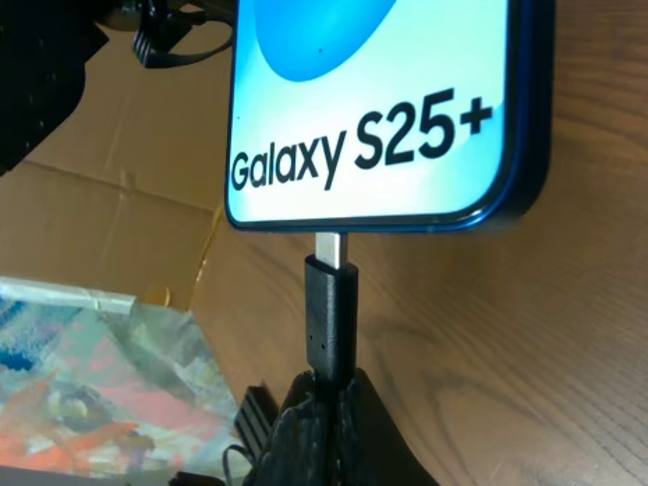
Of the two, the charger seen at (330, 319) and the surface at (205, 198), which is closest to the camera? Answer in a sentence. Answer: That would be the charger seen at (330, 319).
Tell me how much more distant the surface at (585, 393) is than the surface at (361, 208). Answer in mm. Tell me briefly. Answer: Roughly 211 mm farther from the camera.
Which lies at the greater depth: the surface at (609, 57) or the surface at (396, 334)? Answer in a sentence. Answer: The surface at (396, 334) is the more distant one.
How far does the charger seen at (330, 319) sit from the surface at (609, 57)? Answer in mm. Tell me briefly. Answer: Best guess: 344 mm.
i need the depth for the surface at (188, 298)
Answer in mm. Tell me briefly. Answer: Somewhere near 919 mm.
